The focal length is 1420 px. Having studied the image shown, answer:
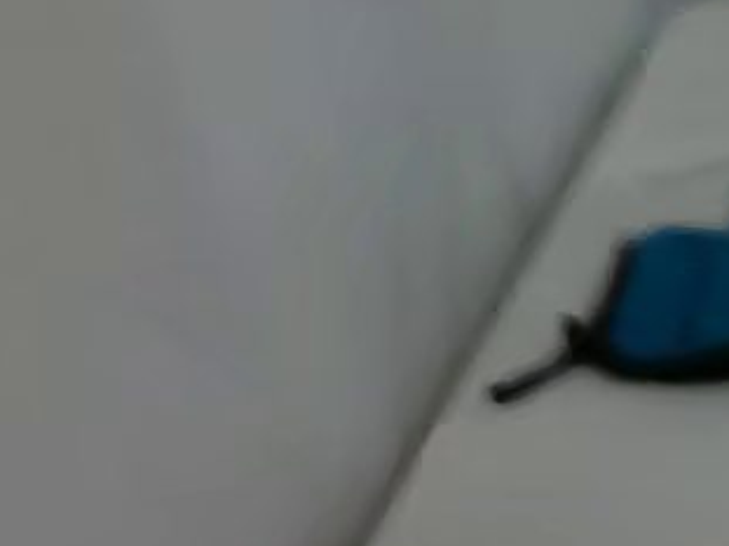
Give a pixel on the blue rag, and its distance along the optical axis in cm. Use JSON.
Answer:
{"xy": [706, 303], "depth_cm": 66.5}

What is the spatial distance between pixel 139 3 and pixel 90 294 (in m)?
0.100

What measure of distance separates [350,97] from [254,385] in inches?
5.43

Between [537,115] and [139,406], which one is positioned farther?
[537,115]

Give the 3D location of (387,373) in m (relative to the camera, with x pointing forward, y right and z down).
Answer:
(0.663, 0.011, 0.047)

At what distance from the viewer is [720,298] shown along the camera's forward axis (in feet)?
2.172

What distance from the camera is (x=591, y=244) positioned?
2.507 feet

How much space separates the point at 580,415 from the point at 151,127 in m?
0.252

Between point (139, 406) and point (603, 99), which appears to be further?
point (603, 99)

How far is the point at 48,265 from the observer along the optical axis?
17.57 inches

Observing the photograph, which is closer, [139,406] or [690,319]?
[139,406]

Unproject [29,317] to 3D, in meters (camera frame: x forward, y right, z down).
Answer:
(0.439, -0.104, 0.014)

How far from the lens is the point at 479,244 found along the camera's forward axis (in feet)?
2.455

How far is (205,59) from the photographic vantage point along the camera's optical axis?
20.68 inches

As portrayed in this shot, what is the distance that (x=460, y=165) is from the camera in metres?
0.726

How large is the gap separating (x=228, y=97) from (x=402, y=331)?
179 mm

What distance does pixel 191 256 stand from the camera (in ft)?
1.712

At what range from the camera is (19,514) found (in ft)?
1.443
